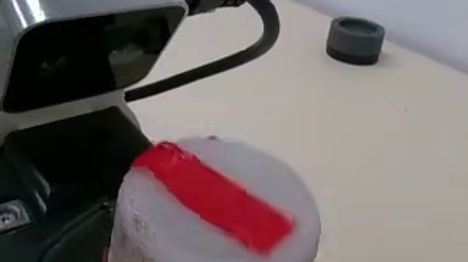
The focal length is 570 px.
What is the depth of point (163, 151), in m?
0.123
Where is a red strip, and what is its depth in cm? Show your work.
Pixel: (203, 190)
Edges: (145, 152), (282, 241)
Size in the image = √((282 − 145)² + (241 − 152)²) = 163 px
Physical size ≈ 3.5 cm
Depth = focal length × physical size / size in the image = 570 × 3.5 / 163 = 12.2 cm
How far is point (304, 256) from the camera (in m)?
0.114
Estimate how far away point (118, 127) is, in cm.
18.4
